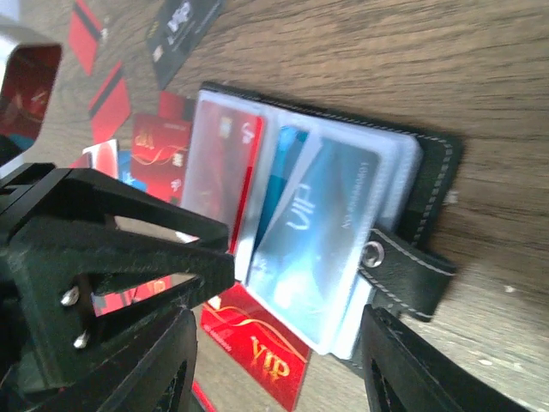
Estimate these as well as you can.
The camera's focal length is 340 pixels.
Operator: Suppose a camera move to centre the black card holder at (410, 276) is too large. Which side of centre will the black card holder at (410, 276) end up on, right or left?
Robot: left
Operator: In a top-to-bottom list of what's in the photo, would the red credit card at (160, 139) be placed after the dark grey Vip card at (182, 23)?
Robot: yes
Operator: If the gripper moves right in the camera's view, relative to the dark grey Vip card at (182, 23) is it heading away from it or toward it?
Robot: away from it
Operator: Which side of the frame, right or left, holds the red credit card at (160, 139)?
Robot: left
